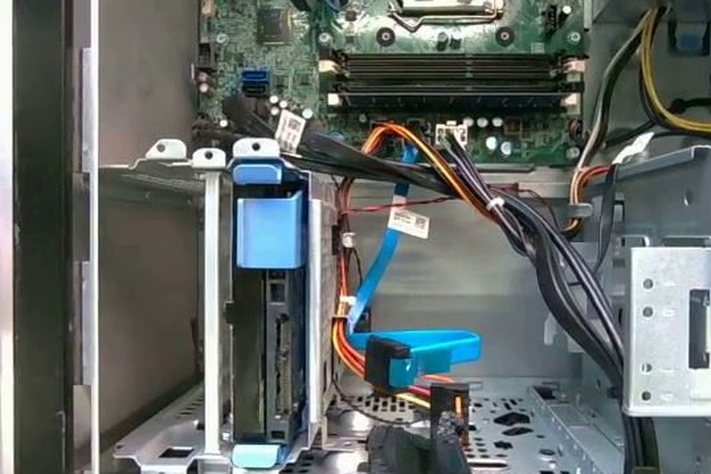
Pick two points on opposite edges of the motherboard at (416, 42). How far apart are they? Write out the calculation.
Actual size ~ 24.2 cm
Opposite edges: (200, 42), (584, 42)
Size in the image = 584 - 200 = 384 px
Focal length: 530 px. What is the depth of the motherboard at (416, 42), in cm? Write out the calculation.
Depth = focal length * actual size / size in the image = 530 * 24.2 / 384 = 33.4 cm
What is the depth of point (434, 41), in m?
0.328
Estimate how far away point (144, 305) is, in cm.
26.9
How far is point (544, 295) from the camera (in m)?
0.234
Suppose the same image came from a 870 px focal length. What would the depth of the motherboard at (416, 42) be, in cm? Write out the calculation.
Depth = focal length * actual size / size in the image = 870 * 24.2 / 384 = 54.8 cm
